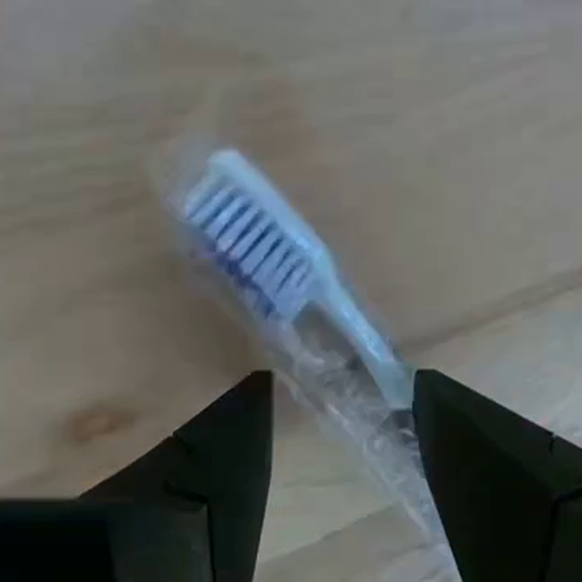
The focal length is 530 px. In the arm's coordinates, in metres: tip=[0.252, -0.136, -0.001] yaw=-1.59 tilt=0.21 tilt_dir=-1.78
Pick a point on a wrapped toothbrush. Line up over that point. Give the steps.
Wrapped toothbrush: pixel (288, 324)
Going straight down, the gripper lands at: (334, 372)
Gap right in the image ~ -0.010 m
Gap up in the image ~ 0.013 m
Image right, in the arm's axes = (cos(yaw), sin(yaw)) = (cos(-1.59), sin(-1.59)) = (-0.019, -1.000)
Image up, in the arm's axes = (-sin(yaw), cos(yaw)) = (1.000, -0.019)
Move = gap right * image right + gap up * image up = -0.010 * (-0.019, -1.000) + 0.013 * (1.000, -0.019) = (0.013, 0.010) m
Goal = tip + move = (0.252, -0.136) + (0.013, 0.010) = (0.265, -0.126) m
Length of the move = sqrt(0.013**2 + 0.010**2) = 0.016 m
Already lined up (within 0.02 m)? 0.016 < 0.02, so yes
